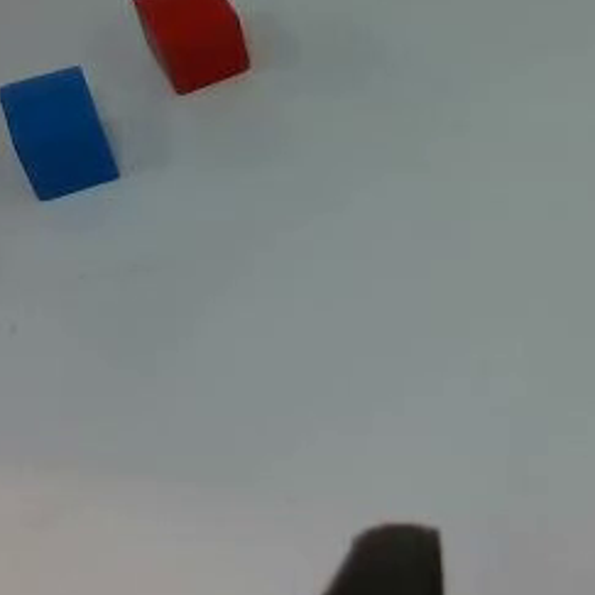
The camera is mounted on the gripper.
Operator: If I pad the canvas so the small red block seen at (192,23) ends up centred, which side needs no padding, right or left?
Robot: right
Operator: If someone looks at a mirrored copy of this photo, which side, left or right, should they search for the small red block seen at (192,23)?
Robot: right
